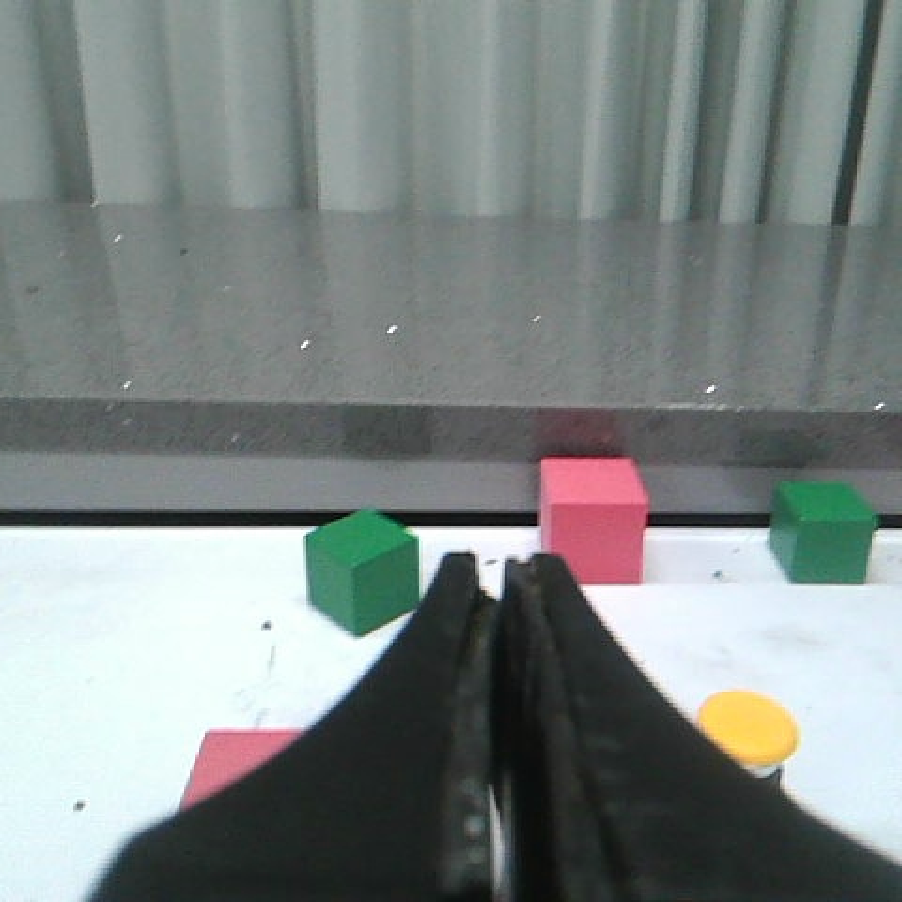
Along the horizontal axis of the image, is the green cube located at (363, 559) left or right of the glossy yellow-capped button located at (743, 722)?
Left
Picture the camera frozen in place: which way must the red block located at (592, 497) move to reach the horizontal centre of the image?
Left
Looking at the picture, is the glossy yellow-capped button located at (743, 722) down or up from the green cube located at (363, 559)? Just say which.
Down
